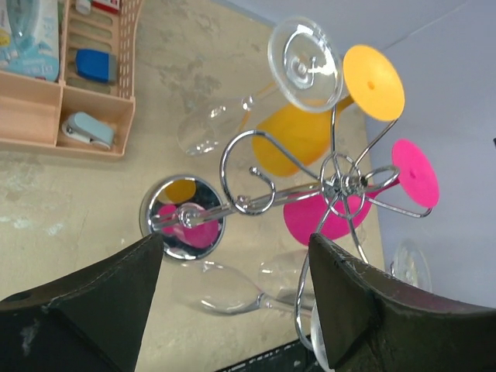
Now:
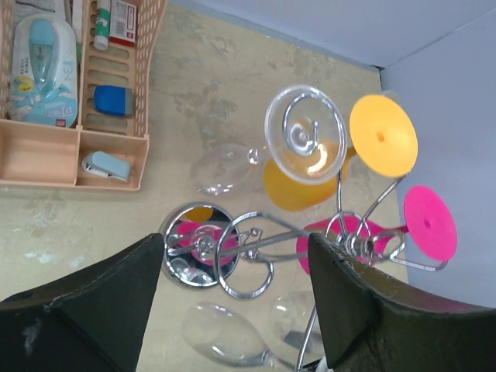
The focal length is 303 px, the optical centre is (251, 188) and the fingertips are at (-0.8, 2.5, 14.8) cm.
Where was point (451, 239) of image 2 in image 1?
[434, 190]
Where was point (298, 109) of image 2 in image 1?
[296, 45]
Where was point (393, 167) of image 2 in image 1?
[384, 111]
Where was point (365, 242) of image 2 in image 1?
[359, 180]
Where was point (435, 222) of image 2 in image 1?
[419, 173]
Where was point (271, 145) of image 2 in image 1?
[276, 73]
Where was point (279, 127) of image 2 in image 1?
[280, 60]
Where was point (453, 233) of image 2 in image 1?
[436, 185]
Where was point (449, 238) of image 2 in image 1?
[433, 188]
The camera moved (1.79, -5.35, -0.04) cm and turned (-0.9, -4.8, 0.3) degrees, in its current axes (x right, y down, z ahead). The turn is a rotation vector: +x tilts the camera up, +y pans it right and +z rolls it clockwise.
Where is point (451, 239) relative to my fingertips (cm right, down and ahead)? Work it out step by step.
In image 1: (434, 190)
Lens distortion: small
With the camera's turn undone = (434, 190) rotated by (0.9, 4.8, -0.3) degrees = (471, 184)
Disparity in y = 184 − 239 = -55 px
Pixels from centre = 184 − 188 = -4 px
Depth = (focal length × move down − pixels from centre × move ahead) / disparity = (303 × (-5.35) − (-4) × (-0.04)) / (-55) = (-1621.05 − 0.16) / (-55) = -1621.21 / (-55) = 29.5 cm
Right of the camera ≈ 19.7 cm
Down from the camera ≈ 5.1 cm
Offset = (right, down, depth) − fingertips = (19.7, 5.1, 29.5) − (-0.8, 2.5, 14.8) = (20.5, 2.6, 14.7) cm
Would the fingertips close on that exact spot? no
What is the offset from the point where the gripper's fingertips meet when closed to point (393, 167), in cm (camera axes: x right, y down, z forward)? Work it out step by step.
In image 1: (384, 111)
Lens distortion: small
With the camera's turn undone = (384, 111) rotated by (0.9, 4.8, -0.3) degrees = (416, 102)
Disparity in y = 102 − 167 = -65 px
Pixels from centre = 102 − 188 = -86 px
Depth = (focal length × move down − pixels from centre × move ahead) / disparity = (303 × (-5.35) − (-86) × (-0.04)) / (-65) = (-1621.05 − 3.44) / (-65) = -1624.49 / (-65) = 25.0 cm
Right of the camera = (x − centre x) × depth / focal length = (393 − 251) × 25.0 / 303 = 11.7 cm
Down from the camera = (y − centre y) × depth / focal length = (167 − 188) × 25.0 / 303 = -1.7 cm
Offset = (right, down, depth) − fingertips = (11.7, -1.7, 25.0) − (-0.8, 2.5, 14.8) = (12.5, -4.2, 10.2) cm
Would the fingertips close on that exact spot? no
